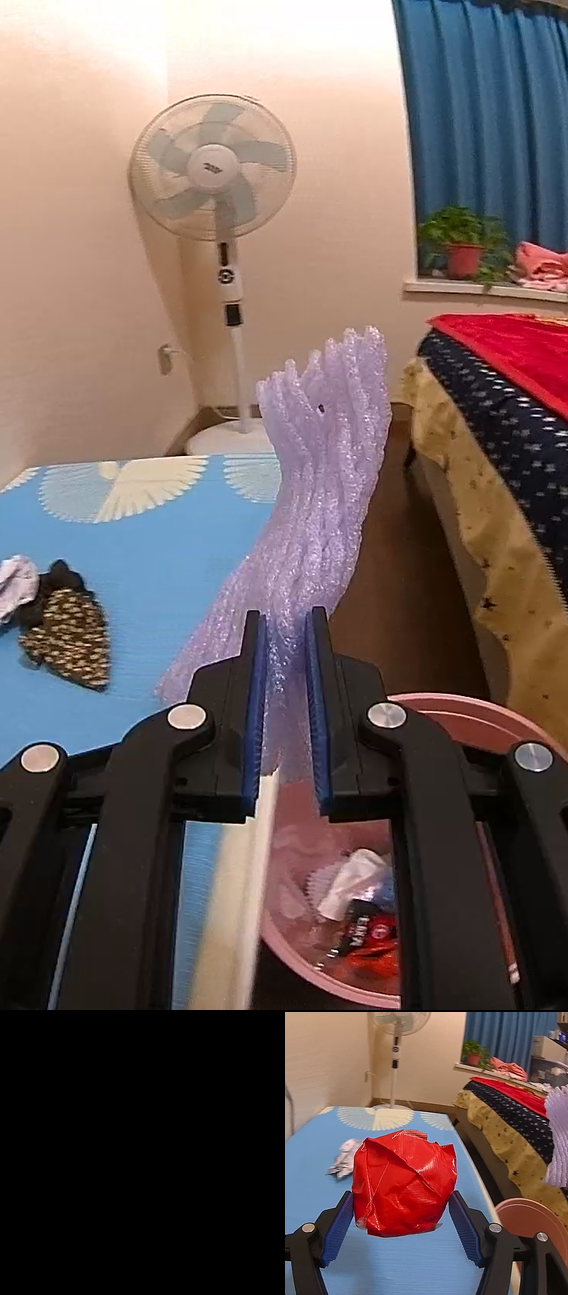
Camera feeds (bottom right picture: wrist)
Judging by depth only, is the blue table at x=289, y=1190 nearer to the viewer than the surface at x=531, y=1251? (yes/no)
No
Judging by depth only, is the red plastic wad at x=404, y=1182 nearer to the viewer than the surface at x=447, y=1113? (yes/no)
Yes
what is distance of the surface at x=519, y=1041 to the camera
Approx. 185.0 cm
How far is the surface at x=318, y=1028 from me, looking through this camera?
Approx. 36.0 cm
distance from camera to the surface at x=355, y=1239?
Approx. 20.4 cm
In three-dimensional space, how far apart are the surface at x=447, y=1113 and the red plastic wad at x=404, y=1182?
Approx. 163.3 cm
